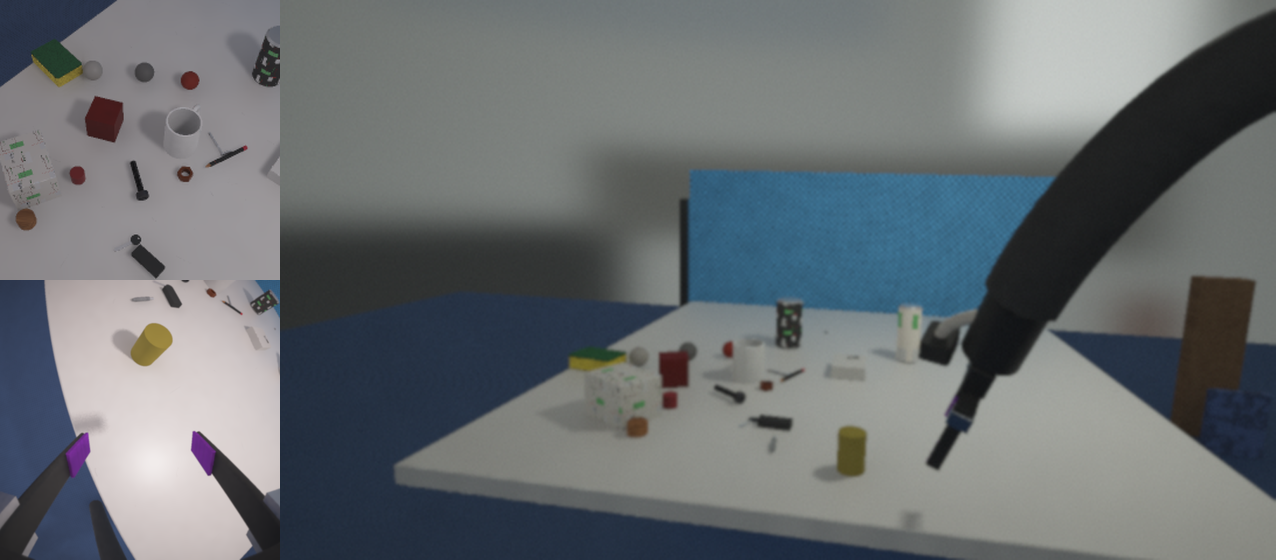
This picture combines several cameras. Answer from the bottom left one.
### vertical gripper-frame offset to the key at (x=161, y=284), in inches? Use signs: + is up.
+11

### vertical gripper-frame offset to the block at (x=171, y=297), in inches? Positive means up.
+9

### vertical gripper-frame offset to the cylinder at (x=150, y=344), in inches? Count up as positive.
+4

